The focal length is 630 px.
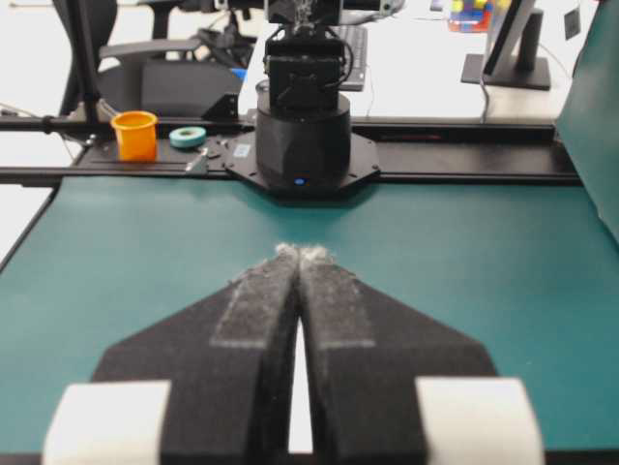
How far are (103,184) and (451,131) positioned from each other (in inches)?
17.12

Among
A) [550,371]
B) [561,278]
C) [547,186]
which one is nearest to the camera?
[550,371]

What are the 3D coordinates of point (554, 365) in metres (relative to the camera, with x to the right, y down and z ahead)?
(0.192, 0.096, 0.484)

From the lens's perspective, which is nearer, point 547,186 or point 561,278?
point 561,278

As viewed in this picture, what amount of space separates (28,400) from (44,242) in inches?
8.28

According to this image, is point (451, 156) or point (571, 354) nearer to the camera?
point (571, 354)

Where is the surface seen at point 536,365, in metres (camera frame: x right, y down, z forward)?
(0.178, 0.095, 0.484)

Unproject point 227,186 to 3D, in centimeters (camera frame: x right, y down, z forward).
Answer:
(-8.9, -6.3, 71.8)

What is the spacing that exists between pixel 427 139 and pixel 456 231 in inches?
8.12

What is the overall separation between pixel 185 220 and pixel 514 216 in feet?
1.145

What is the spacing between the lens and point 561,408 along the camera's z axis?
0.447 m

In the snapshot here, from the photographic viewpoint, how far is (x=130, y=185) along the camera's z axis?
0.715 meters

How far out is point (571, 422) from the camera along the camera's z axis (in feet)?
1.429

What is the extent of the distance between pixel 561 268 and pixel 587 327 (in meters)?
0.086

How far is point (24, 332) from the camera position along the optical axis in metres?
0.507

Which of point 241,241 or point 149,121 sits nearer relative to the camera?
point 241,241

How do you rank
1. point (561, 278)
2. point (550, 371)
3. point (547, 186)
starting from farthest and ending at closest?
point (547, 186) > point (561, 278) > point (550, 371)

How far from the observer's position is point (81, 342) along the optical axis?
0.497 meters

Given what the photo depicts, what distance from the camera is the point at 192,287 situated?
55.9 cm

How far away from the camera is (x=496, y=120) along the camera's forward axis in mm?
827

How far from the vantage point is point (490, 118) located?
0.830m

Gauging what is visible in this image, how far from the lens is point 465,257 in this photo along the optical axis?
60.8 cm

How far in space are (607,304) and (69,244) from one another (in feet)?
1.645
